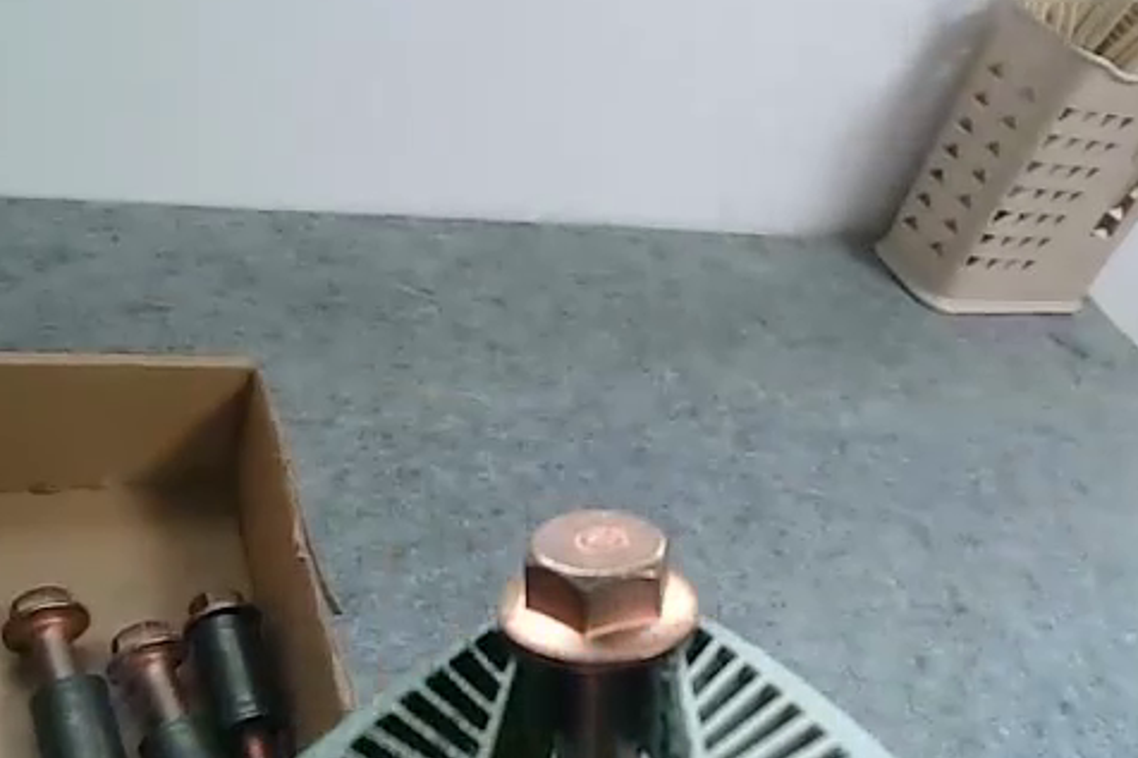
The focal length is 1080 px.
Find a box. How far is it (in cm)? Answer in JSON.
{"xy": [118, 479], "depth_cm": 32.8}
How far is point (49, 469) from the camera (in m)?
0.316
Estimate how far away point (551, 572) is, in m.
0.114
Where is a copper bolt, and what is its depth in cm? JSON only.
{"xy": [596, 606], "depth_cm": 11.3}
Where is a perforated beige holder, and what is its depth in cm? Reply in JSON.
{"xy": [1057, 149], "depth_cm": 60.9}
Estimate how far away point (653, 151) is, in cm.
55.7
